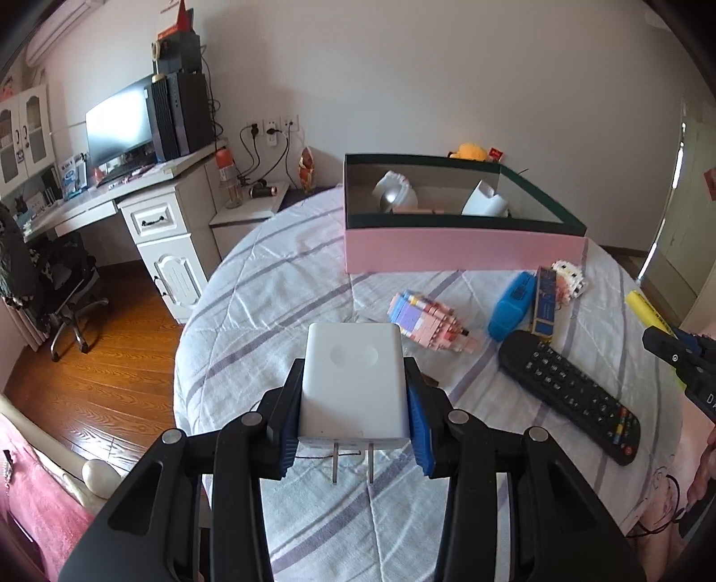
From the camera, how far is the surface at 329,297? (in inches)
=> 9.1 inches
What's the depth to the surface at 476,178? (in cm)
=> 42.0 centimetres
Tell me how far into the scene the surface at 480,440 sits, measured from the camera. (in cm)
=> 6.2 centimetres
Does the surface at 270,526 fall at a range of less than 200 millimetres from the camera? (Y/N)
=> Y
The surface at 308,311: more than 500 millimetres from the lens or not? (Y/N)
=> N
